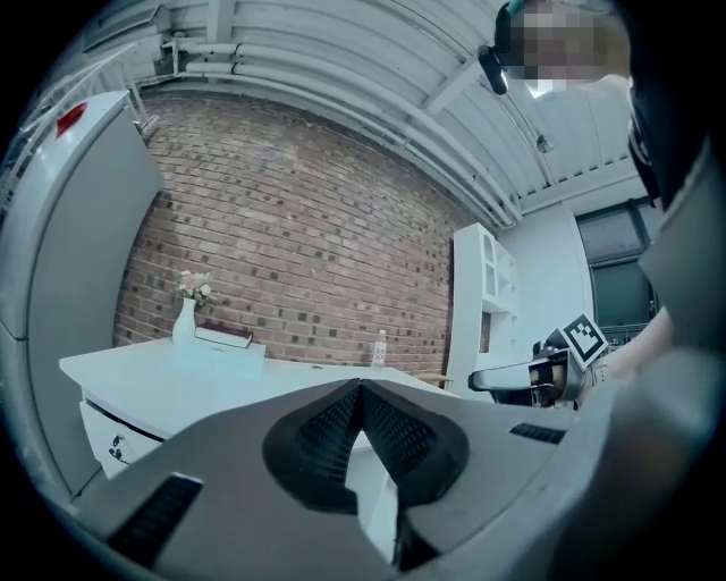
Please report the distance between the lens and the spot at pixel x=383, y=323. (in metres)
Somewhere near 1.065 m.

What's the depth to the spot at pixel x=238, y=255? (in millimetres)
Depth: 738 mm.

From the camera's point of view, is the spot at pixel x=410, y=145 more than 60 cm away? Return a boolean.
true

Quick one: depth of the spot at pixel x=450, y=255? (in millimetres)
I'd estimate 1483 mm.

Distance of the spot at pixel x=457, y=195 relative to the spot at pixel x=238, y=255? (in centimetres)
Somewhere around 224.9 cm.

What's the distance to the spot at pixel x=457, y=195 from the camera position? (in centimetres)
Maybe 175.1 cm.

